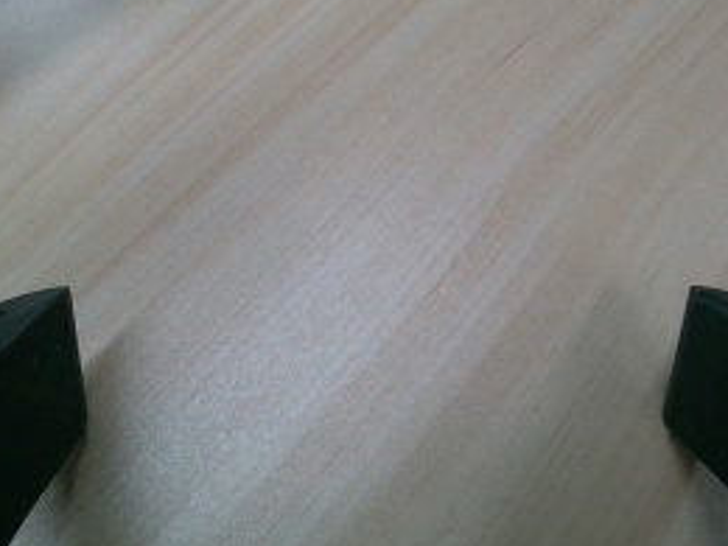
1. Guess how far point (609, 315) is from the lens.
about 109 millimetres
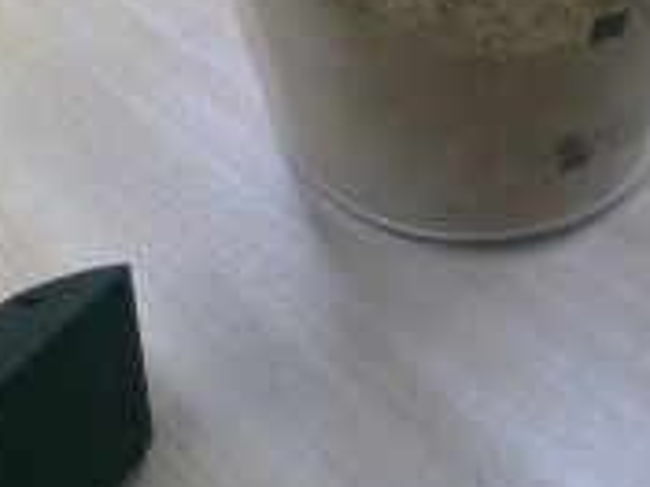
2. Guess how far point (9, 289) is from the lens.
about 145 millimetres
